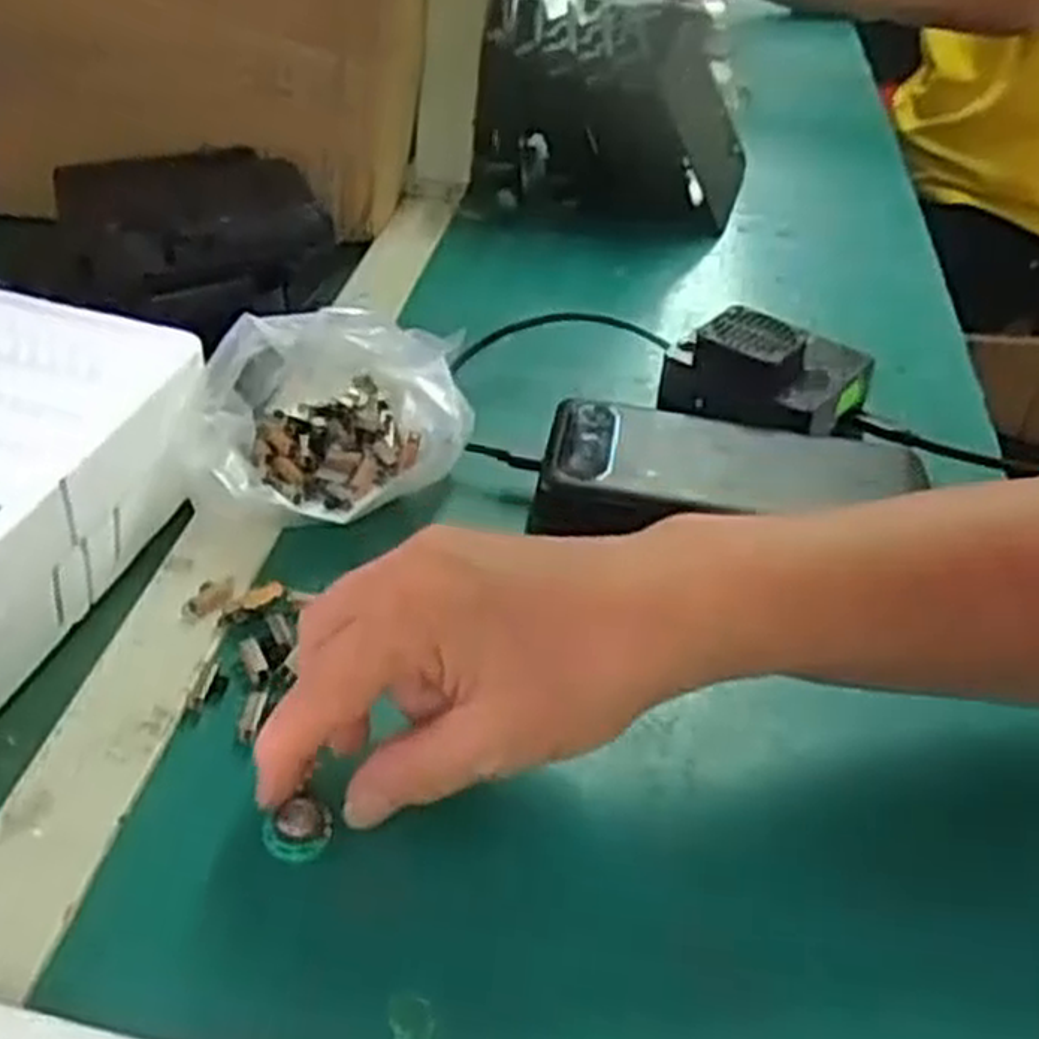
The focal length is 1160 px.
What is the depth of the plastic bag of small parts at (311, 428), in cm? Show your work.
Edges: (190, 421), (473, 421)
Physical span ~ 11.9 cm
Apparent span = 473 - 190 = 283 px
Distance = focal length * physical span / apparent span = 1160 * 11.9 / 283 = 48.8 cm
